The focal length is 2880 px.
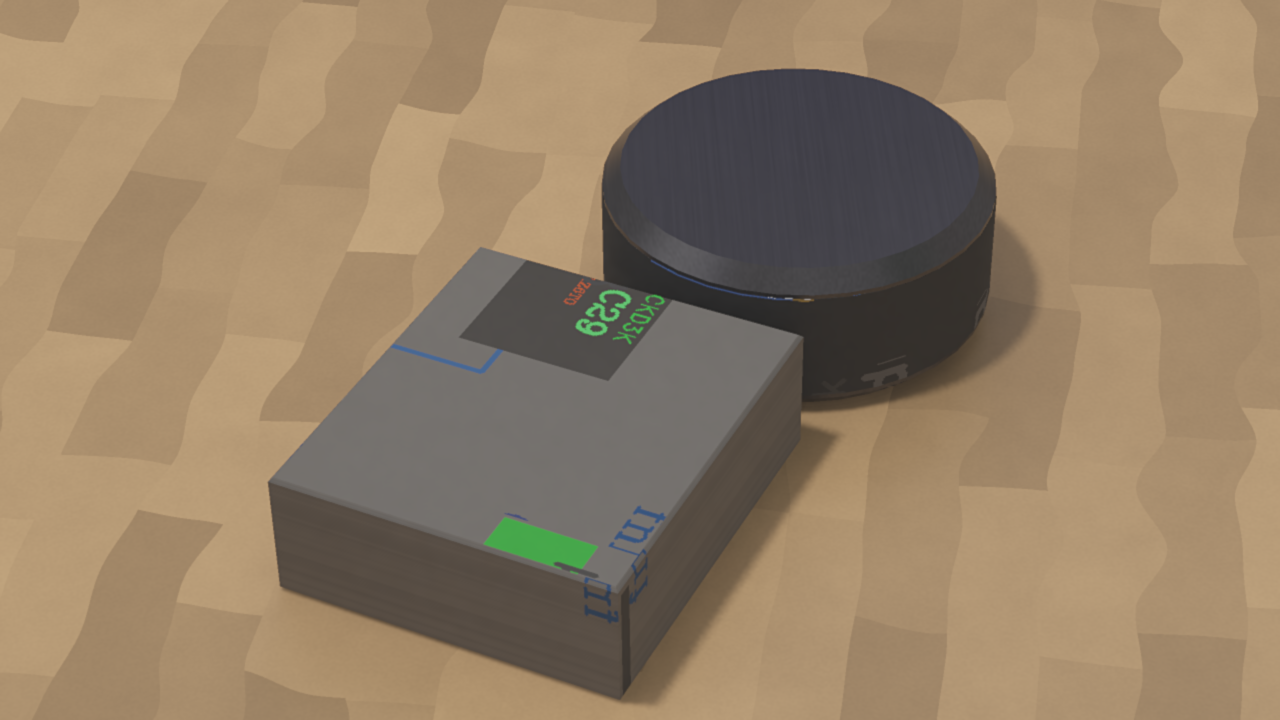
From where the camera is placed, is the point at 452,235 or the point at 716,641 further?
the point at 452,235

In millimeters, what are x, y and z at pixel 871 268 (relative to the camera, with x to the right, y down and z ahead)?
(47, -19, 590)

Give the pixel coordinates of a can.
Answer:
[809, 219]

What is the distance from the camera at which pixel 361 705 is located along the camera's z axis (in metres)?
0.54

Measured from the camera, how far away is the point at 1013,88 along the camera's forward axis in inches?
27.83

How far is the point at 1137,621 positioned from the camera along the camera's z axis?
21.85 inches

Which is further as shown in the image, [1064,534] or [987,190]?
[987,190]

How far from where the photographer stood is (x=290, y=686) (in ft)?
1.78

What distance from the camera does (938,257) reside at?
596 millimetres

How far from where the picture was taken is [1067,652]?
21.59 inches

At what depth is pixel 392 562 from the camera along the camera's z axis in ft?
1.79

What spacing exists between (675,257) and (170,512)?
0.379 feet

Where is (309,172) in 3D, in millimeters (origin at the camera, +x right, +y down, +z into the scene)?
(-78, -44, 681)

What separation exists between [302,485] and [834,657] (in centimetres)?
10.6

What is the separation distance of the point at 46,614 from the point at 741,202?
167 millimetres

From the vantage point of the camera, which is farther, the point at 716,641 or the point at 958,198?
the point at 958,198

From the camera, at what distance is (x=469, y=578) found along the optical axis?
538 millimetres

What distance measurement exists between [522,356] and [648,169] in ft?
0.20
